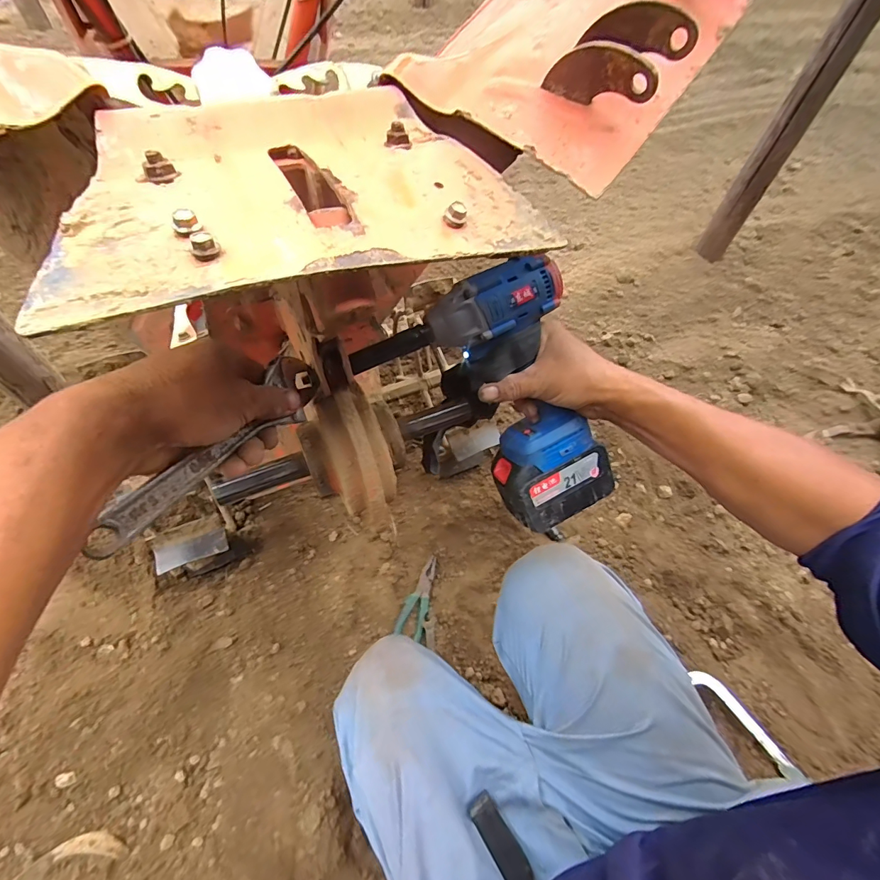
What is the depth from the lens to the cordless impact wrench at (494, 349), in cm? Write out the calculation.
Edge pixels: (443, 296), (588, 508)
True size across the line of sight ~ 26.8 cm
Size in pixels = sqrt((588 - 443)**2 + (508 - 296)**2) = 257 px
Focal length ~ 430 px
Depth = focal length * true size / size in pixels = 430 * 26.8 / 257 = 44.8 cm
